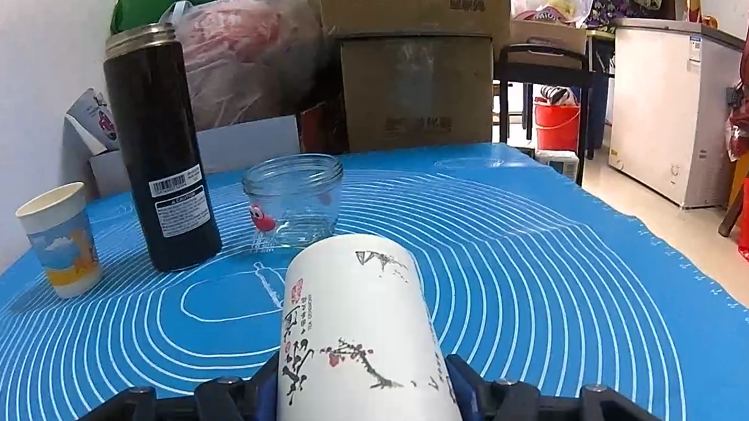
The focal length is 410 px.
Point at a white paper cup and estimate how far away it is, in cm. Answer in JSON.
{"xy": [367, 400], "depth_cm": 9.5}
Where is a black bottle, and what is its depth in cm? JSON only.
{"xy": [144, 68], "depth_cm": 23.9}
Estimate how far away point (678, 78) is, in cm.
126.3
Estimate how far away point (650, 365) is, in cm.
17.7
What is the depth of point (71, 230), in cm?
26.7
